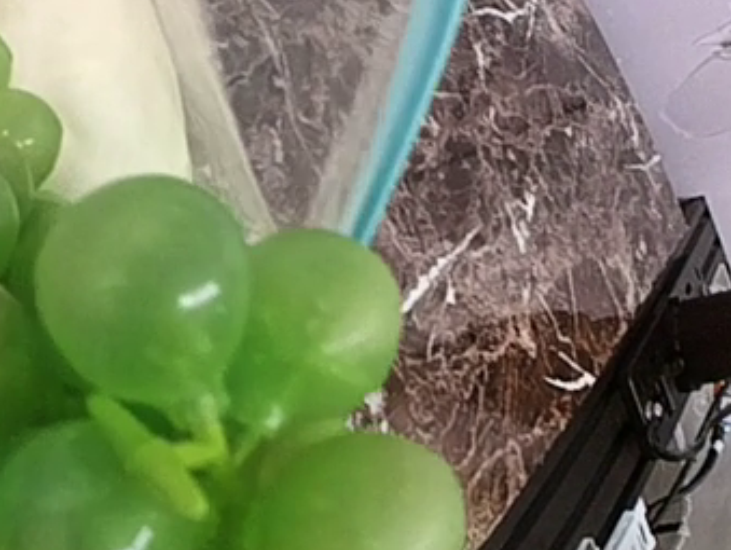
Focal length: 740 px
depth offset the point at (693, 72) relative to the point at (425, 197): 0.283 m
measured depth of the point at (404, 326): 0.314 m
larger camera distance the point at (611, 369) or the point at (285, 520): the point at (611, 369)
